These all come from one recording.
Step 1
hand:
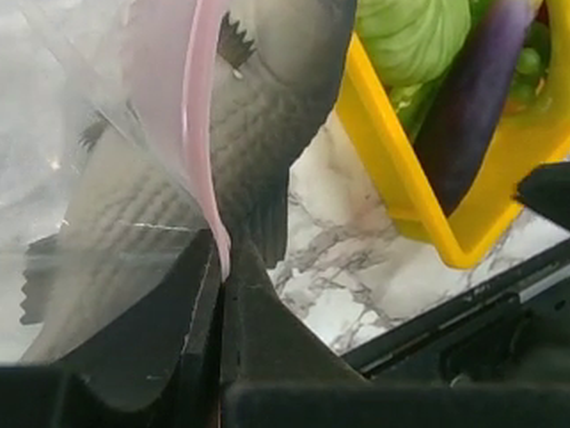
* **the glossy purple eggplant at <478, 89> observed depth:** 473 mm.
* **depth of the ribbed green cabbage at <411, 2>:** 406 mm.
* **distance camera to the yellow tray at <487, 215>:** 517 mm.
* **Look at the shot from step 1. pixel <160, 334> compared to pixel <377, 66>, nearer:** Pixel <160, 334>.
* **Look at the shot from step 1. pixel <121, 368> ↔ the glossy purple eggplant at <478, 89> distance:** 433 mm.
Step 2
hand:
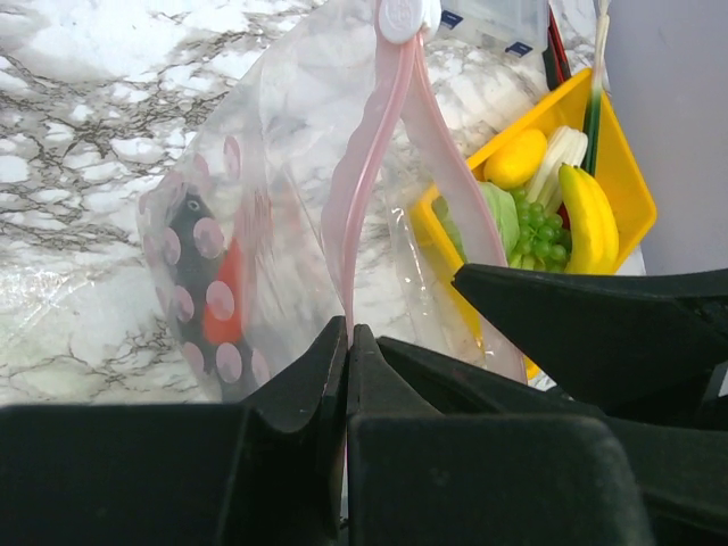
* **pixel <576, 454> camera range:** 32 mm.
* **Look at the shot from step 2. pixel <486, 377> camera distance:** 122 mm.
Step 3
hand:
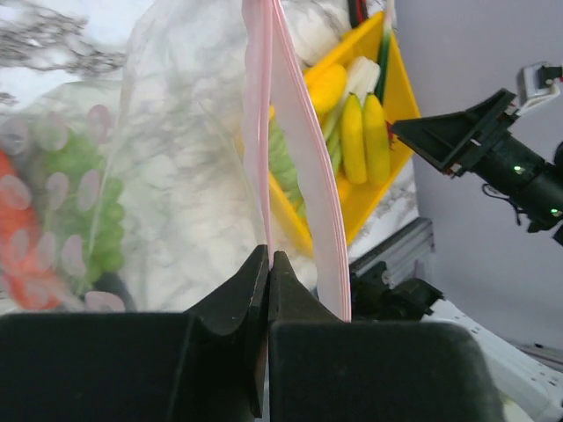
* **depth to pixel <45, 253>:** 325 mm.
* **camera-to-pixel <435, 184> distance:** 793 mm.
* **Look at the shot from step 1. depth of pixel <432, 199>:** 467 mm.
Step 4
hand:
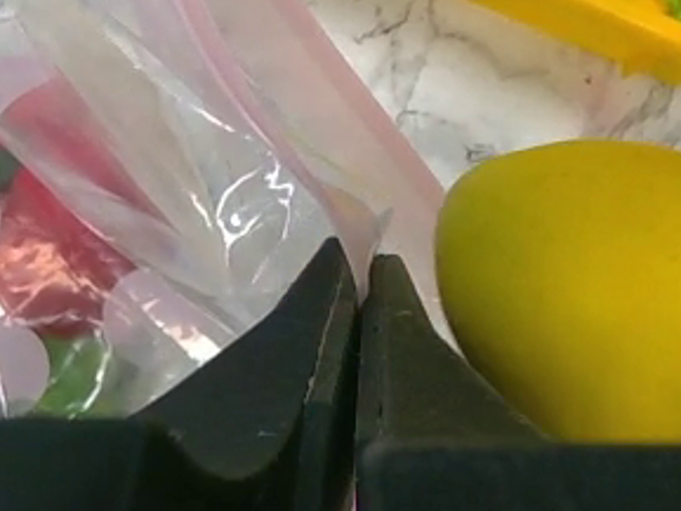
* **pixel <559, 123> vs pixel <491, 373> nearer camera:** Pixel <491, 373>.
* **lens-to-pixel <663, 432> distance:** 102 mm.
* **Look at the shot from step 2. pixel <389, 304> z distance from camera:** 491 mm.
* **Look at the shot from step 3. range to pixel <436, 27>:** 673 mm.
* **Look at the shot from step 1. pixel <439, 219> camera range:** 472 mm.
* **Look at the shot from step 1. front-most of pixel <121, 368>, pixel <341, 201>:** Pixel <121, 368>.
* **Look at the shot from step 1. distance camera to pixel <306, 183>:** 481 mm.
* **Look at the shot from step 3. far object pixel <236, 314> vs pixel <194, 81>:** Pixel <194, 81>.
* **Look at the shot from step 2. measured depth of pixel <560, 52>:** 647 mm.
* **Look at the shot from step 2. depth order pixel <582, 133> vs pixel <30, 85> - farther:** Pixel <582, 133>.
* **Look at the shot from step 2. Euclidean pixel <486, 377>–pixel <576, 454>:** 93 mm.
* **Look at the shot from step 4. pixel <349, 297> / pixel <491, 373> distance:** 21 mm.
